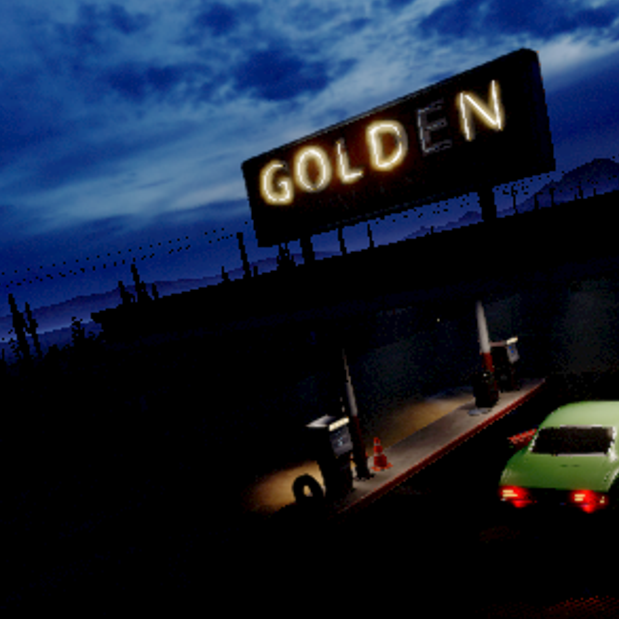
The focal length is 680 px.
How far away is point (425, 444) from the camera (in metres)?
15.8

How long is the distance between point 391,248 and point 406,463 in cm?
767

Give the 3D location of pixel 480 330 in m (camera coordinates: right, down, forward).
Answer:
(4.72, 0.59, 18.80)

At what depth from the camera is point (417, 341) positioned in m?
33.0

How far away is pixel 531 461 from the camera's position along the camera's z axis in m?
10.5

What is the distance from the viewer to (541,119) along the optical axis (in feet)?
30.2

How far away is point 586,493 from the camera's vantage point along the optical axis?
9402 mm

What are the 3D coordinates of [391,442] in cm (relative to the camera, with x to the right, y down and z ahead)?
(212, 345, 1731)

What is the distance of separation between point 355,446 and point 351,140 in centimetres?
640

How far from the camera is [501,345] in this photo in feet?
63.0

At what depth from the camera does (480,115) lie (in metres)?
9.54

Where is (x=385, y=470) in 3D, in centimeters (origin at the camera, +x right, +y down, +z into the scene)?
(164, 350, 1450)

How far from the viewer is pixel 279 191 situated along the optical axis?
1211 cm

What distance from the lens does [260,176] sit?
486 inches
